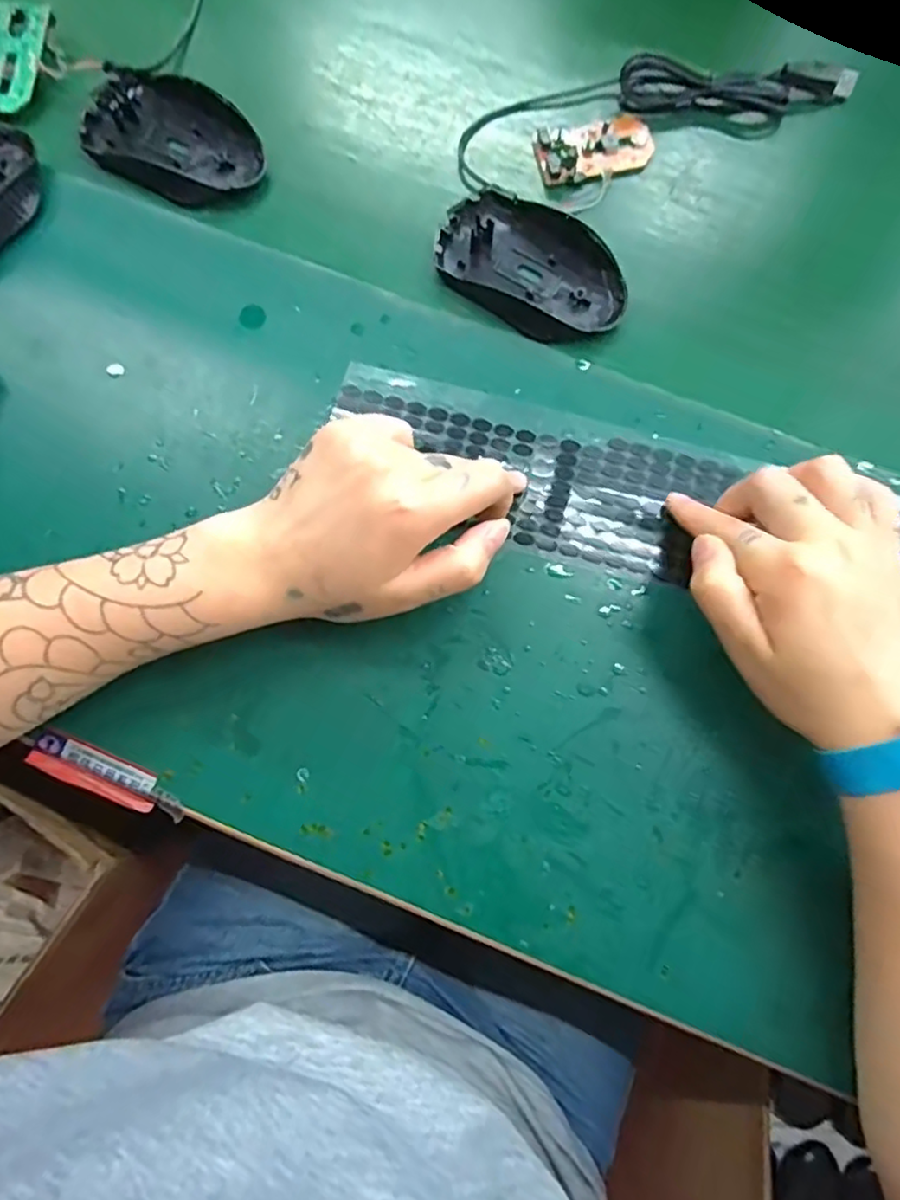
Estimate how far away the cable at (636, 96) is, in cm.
38.9
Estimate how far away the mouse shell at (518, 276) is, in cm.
37.1
